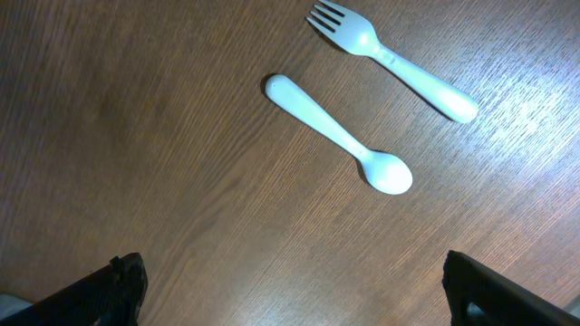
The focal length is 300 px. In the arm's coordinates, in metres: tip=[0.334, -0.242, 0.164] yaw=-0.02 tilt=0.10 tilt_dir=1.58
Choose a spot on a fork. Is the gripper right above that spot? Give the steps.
Fork: pixel (349, 30)
Where the gripper would land: (289, 137)
Gap right in the picture ~ 0.044 m
Gap up in the picture ~ 0.085 m
Picture right, in the arm's axes = (cos(yaw), sin(yaw)) = (cos(-0.02), sin(-0.02)) = (1.000, -0.020)
Picture up, in the arm's axes = (-sin(yaw), cos(yaw)) = (0.020, 1.000)
Move = gap right * picture right + gap up * picture up = 0.044 * (1.000, -0.020) + 0.085 * (0.020, 1.000) = (0.046, 0.084) m
Goal = tip + move = (0.334, -0.242) + (0.046, 0.084) = (0.380, -0.158) m
Length of the move = sqrt(0.046**2 + 0.084**2) = 0.096 m
Lined up (within 0.02 m)? 0.096 >= 0.02, so no
